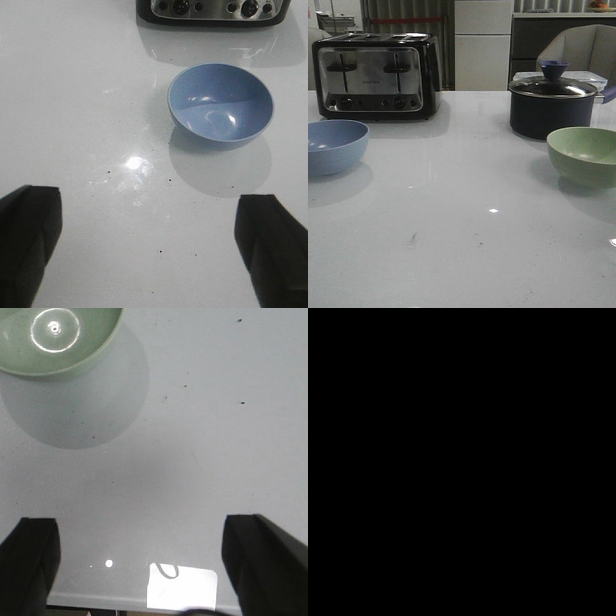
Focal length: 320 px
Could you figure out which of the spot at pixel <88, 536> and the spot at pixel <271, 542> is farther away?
The spot at pixel <88, 536>
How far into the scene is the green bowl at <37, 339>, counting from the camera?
291 mm
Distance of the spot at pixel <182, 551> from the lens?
279 mm
